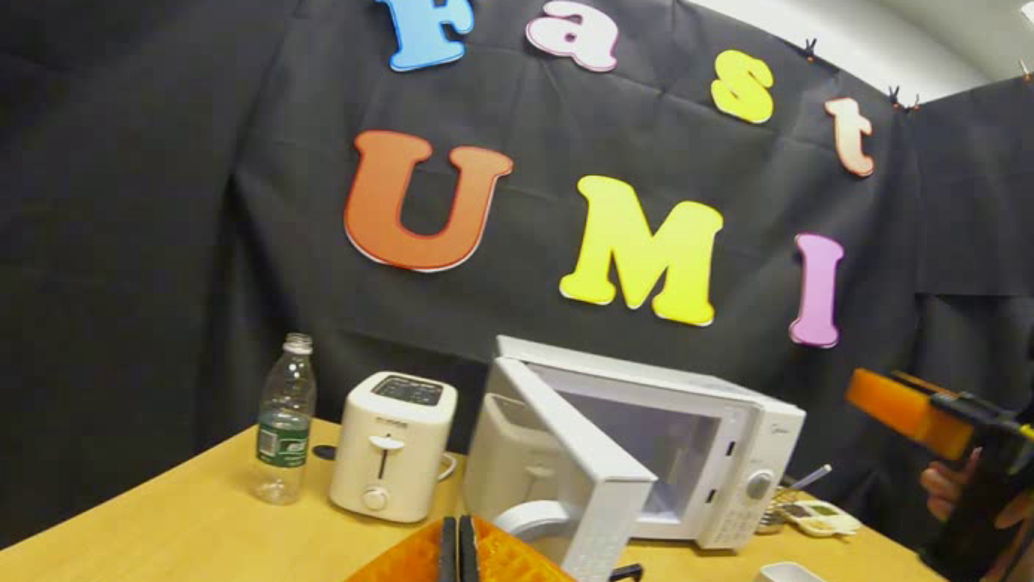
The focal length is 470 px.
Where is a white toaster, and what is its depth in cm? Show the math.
Location: (397, 411)
Edges: (341, 436), (440, 456)
Apparent size = sqrt((440 - 341)^2 + (456 - 436)^2) = 101 px
Physical size: about 11.0 cm
Distance from the camera = focal length * physical size / apparent size = 470 * 11.0 / 101 = 51.2 cm
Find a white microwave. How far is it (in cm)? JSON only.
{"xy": [689, 459], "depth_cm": 53.0}
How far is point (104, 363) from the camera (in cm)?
61.3
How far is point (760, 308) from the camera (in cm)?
88.0
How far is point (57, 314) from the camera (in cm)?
52.2
